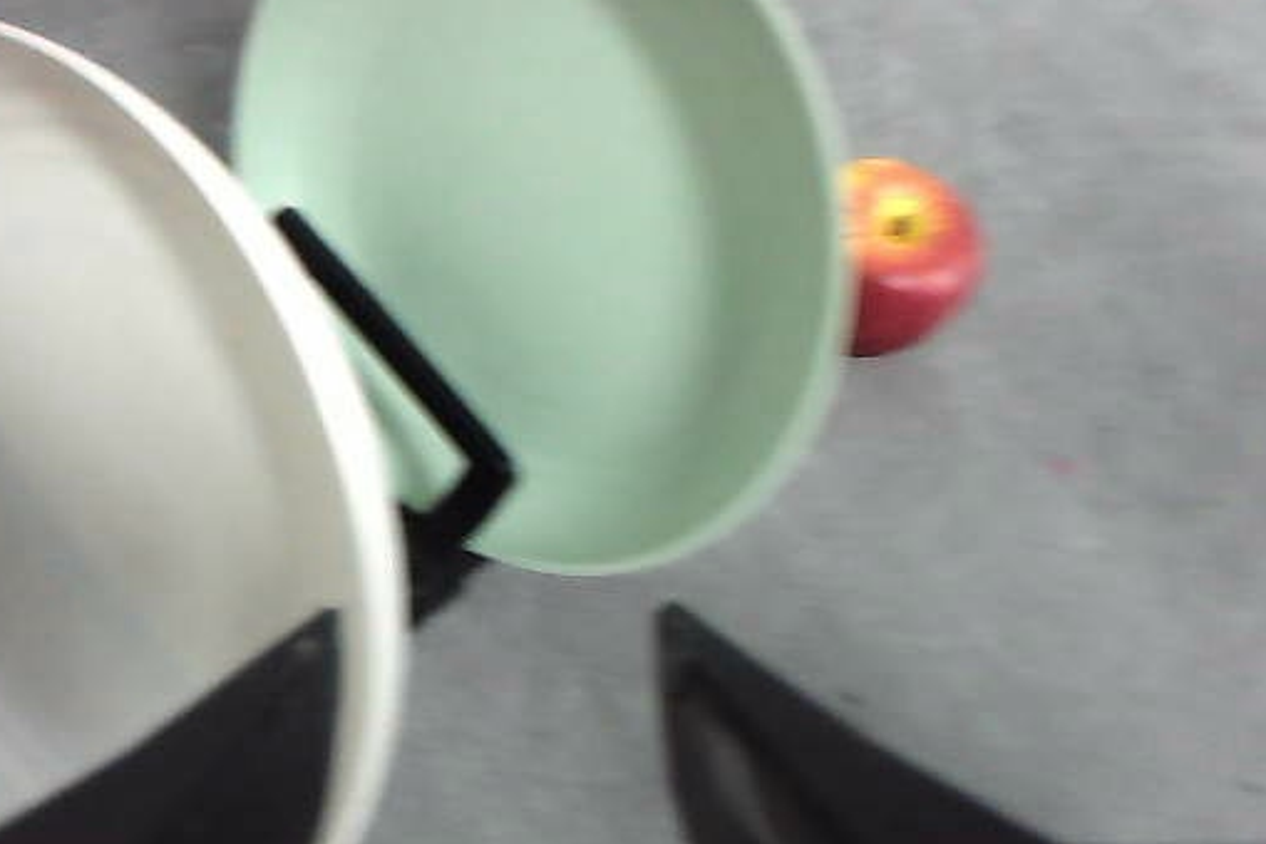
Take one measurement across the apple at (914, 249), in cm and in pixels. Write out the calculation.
Actual size: about 6.9 cm
Opposite edges: (910, 165), (919, 341)
Size in the image = sqrt((919 - 910)^2 + (341 - 165)^2) = 176 px
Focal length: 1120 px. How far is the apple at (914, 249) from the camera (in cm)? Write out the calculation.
Distance = focal length * actual size / size in the image = 1120 * 6.9 / 176 = 43.9 cm
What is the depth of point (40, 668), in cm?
27.2
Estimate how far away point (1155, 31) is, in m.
0.658
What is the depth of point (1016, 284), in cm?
52.2
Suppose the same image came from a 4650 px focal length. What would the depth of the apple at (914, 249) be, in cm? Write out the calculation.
Distance = focal length * actual size / size in the image = 4650 * 6.9 / 176 = 182.3 cm
